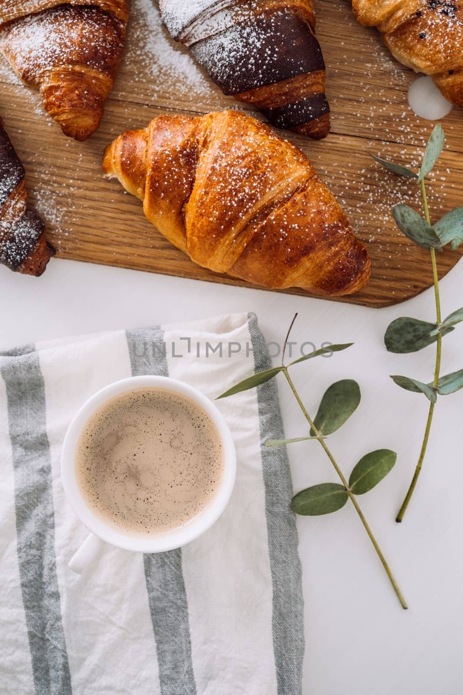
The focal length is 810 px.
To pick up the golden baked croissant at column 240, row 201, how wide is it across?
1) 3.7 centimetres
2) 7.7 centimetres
2)
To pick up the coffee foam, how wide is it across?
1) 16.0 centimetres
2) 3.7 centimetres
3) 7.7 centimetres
3)
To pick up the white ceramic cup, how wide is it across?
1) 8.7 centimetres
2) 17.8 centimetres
1)
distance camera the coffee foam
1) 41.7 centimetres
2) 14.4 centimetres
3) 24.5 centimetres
1)
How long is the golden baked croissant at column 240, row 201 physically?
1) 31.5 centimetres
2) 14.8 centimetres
2)
